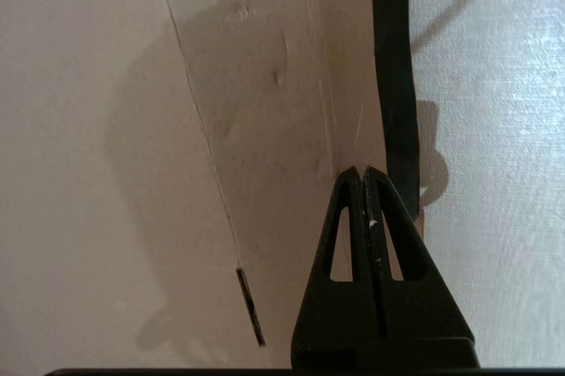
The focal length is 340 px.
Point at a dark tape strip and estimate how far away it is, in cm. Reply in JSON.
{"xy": [396, 105], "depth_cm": 19.9}
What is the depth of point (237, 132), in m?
0.22
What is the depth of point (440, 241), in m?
0.25
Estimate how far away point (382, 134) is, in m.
0.21
